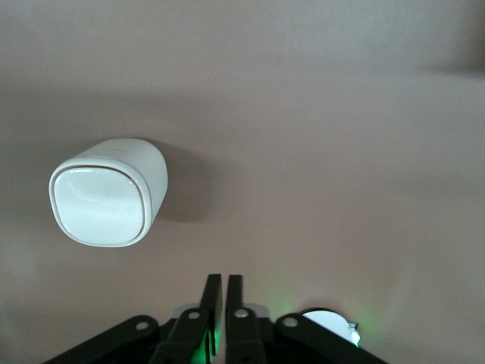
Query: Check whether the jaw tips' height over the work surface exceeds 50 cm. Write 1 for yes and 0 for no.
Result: 0
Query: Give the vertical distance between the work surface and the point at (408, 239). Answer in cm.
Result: approximately 0.0 cm
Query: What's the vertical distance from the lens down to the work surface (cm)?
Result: approximately 47.2 cm
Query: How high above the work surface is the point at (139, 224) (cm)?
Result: approximately 13.4 cm
